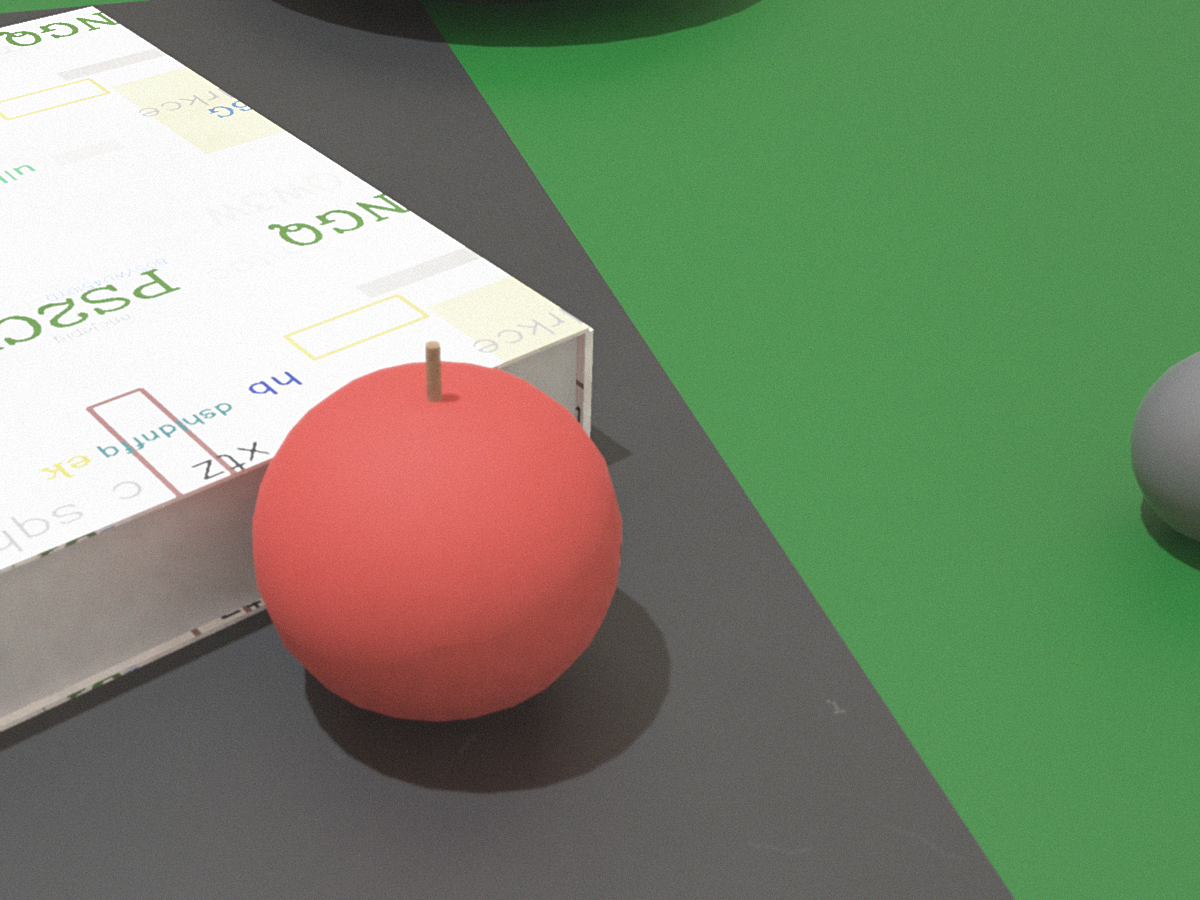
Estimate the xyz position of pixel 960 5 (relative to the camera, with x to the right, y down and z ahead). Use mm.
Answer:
(122, -150, 587)

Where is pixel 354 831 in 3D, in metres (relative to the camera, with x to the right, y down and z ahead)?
(-0.039, 0.061, 0.279)

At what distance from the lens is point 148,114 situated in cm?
42.1

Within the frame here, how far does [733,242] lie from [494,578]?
19.9cm

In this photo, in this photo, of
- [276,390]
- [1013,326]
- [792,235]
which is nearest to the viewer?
[276,390]

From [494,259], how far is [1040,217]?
0.147 meters

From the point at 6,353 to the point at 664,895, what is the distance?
0.163m

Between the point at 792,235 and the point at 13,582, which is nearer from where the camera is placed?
the point at 13,582

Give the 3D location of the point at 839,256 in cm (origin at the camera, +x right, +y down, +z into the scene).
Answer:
(6.1, -4.9, 44.1)

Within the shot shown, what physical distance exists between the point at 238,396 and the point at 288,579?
5.9cm

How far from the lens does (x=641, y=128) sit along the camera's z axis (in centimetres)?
50.0

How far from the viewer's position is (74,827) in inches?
10.96

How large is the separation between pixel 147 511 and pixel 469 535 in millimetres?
63

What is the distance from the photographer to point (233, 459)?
0.306 metres

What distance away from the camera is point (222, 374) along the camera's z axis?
328 millimetres

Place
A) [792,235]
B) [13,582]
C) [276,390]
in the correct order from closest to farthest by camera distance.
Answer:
[13,582] < [276,390] < [792,235]

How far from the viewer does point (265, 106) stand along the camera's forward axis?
1.656 ft

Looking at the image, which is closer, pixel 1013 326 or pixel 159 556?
pixel 159 556

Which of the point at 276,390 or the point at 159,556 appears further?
the point at 276,390

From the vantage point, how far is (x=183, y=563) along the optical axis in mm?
308

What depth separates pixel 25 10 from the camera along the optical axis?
0.560 m

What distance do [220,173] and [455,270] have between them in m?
0.070

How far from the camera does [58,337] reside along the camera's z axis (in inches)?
13.28
